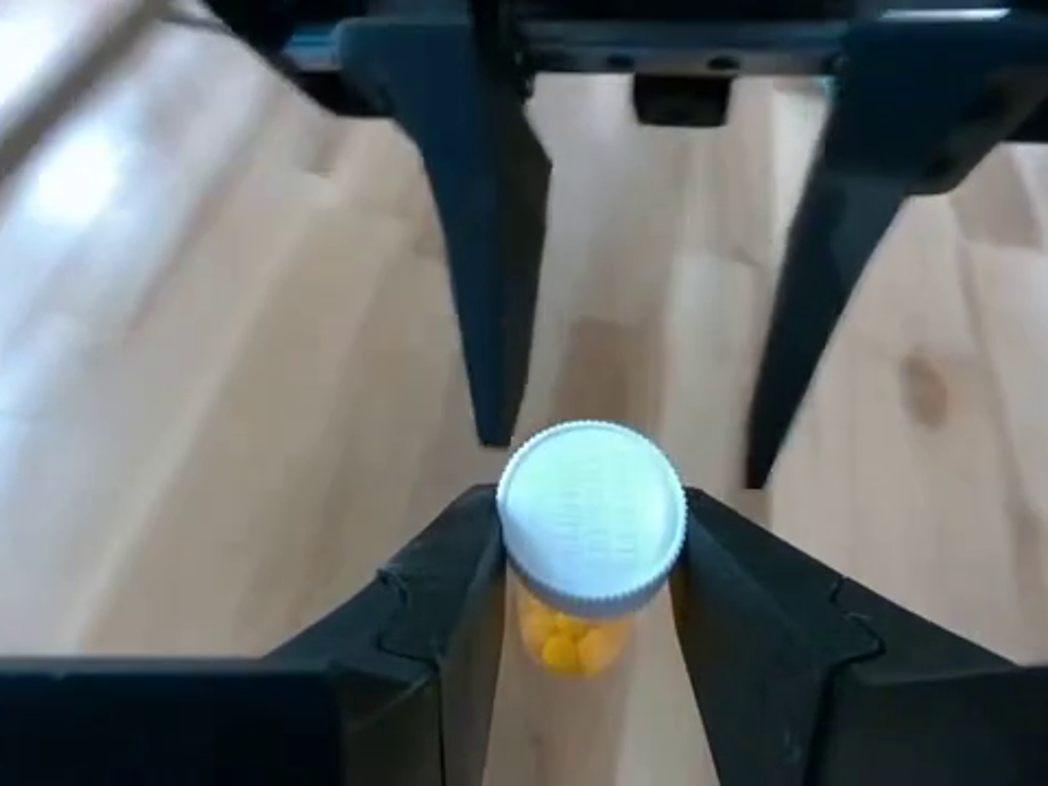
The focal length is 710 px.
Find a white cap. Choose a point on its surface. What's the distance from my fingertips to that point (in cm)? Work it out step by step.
Where the fingertips would meet: at (598, 522), depth ≈ 11.0 cm
White cap: at (594, 509), depth ≈ 9.1 cm
Forward = object depth - fingertip depth = 9.1 - 11.0 = -1.9 cm
Right of the fingertips ≈ -0.2 cm
Down from the fingertips ≈ -0.5 cm
Straight-line distance = sqrt(forward^2 + right^2 + down^2) = sqrt((-1.9)^2 + (-0.2)^2 + (-0.5)^2) = 2.0 cm
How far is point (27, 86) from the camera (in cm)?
38.6
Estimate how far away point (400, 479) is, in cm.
26.3
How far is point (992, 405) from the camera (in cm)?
28.9
